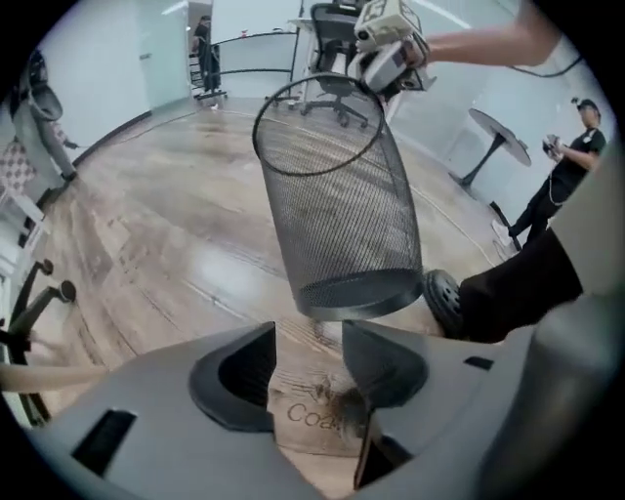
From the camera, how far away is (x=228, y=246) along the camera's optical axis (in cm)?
30.4

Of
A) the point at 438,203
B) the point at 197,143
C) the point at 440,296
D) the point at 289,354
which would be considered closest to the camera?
the point at 289,354

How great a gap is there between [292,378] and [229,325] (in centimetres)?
14.4

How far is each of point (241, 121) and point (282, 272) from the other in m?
1.108

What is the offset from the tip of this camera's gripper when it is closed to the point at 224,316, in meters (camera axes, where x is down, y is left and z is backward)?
(0.068, 0.163, -0.124)

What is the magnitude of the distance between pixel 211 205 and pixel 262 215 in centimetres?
15.2

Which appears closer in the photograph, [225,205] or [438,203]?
[225,205]

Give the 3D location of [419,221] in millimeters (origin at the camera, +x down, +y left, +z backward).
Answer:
(-116, -437, -499)

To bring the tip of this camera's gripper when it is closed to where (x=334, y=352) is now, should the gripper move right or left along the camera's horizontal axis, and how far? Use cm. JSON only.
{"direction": "right", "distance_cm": 3.9}

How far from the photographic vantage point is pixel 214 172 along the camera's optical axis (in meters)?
0.428

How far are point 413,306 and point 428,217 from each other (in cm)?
43.6

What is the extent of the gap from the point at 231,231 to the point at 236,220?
3.7 cm

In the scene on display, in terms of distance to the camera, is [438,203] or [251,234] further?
[438,203]

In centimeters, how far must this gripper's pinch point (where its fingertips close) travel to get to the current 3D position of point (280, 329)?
17.1

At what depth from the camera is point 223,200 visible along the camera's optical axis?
1.211ft

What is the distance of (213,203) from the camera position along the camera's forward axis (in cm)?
35.8

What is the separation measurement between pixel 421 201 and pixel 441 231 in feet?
0.584

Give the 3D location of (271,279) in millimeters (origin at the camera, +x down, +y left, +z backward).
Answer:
(59, 75, -288)

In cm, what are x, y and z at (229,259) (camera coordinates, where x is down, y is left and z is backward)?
(1.9, 17.0, -29.1)

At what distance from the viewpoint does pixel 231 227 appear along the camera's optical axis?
332 millimetres

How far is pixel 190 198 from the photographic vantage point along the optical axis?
1.162 feet

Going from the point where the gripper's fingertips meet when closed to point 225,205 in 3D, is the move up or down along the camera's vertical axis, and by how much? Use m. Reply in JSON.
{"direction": "up", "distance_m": 0.176}

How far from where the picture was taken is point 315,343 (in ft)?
0.792

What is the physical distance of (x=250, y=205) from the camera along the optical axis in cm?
37.6

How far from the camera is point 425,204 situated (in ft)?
1.902

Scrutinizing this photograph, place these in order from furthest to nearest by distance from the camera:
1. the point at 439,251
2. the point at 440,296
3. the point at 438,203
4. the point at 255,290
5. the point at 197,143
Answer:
the point at 438,203
the point at 197,143
the point at 439,251
the point at 440,296
the point at 255,290
